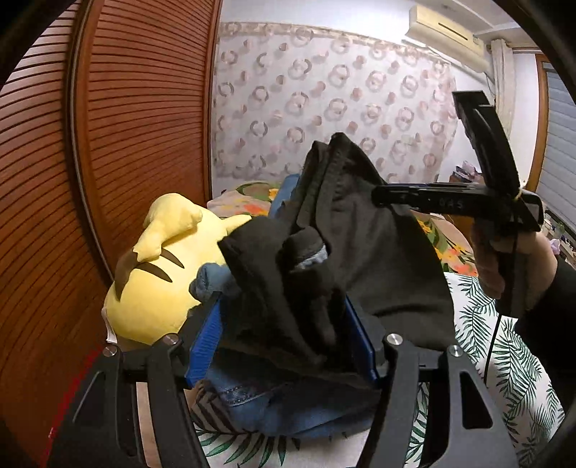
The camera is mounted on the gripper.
Is the point at (172, 249) more in the foreground than the point at (323, 89)? Return JSON. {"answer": true}
Depth reading at the point at (377, 198)? I need it in cm. Return JSON. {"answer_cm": 18.3}
In this picture, how far from the camera is the point at (191, 140)? I need it in cm. Return JSON. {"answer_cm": 81.2}
20 centimetres: is the point at (263, 277) farther than that from the camera? Return JSON. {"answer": false}
For this image, determine the depth of the point at (278, 296). I need it in cm. Return JSON. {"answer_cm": 9.7}
Estimate depth: the point at (212, 371). I need it in cm. Return JSON. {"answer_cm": 11.5}
